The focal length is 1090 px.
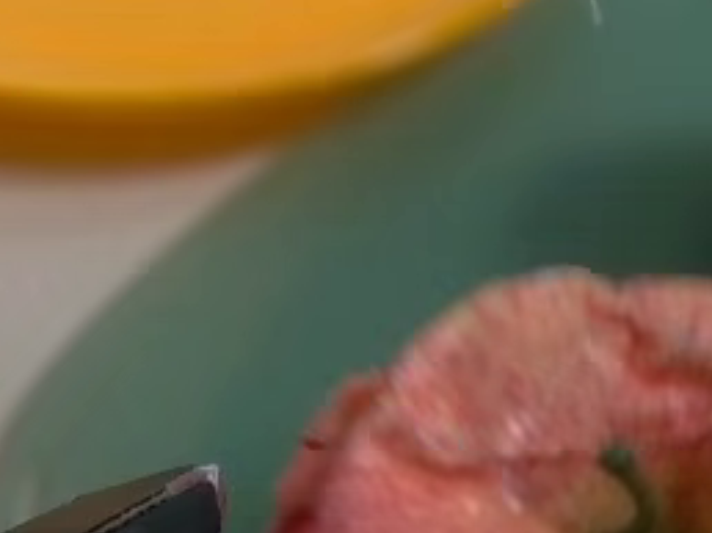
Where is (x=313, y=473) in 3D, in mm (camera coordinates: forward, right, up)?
(106, -4, -20)

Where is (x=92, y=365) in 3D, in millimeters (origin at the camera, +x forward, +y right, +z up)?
(185, -43, -17)

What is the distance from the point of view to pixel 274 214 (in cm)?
21.0

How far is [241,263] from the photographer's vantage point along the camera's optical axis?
201 mm

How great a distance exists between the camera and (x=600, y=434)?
0.329 ft

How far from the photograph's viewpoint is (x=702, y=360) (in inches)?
4.09

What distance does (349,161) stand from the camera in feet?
0.720

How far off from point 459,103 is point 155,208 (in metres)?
0.066

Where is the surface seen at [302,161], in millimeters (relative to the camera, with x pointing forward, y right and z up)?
(220, -10, 20)

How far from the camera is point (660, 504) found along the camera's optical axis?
0.098 m

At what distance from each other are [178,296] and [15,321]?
0.088ft

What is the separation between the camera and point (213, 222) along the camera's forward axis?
20.9 cm

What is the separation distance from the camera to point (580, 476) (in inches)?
3.87

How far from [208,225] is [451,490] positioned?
4.71 inches

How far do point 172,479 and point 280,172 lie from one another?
12.8cm

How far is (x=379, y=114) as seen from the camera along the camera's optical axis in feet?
0.752
